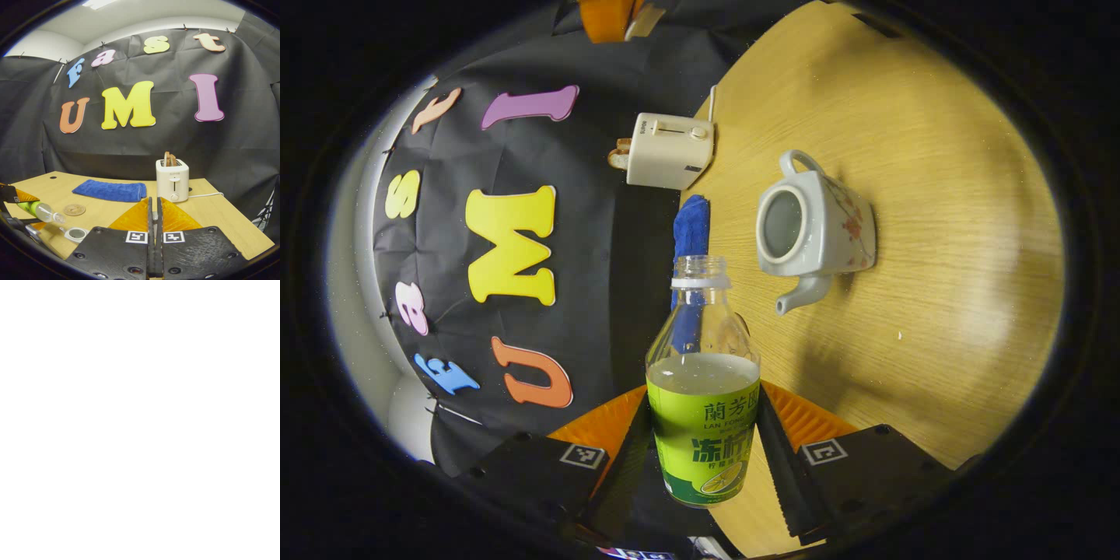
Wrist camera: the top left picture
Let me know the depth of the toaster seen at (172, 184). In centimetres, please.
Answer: About 40.4cm
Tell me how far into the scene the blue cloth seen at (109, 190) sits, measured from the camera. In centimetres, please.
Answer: About 54.1cm
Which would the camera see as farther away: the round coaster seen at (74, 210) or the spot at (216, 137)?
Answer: The spot at (216, 137)
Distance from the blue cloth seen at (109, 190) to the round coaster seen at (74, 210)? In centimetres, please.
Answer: About 21.4cm
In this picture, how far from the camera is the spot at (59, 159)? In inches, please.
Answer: About 35.0in
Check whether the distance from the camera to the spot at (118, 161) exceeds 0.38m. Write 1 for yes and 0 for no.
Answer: 1
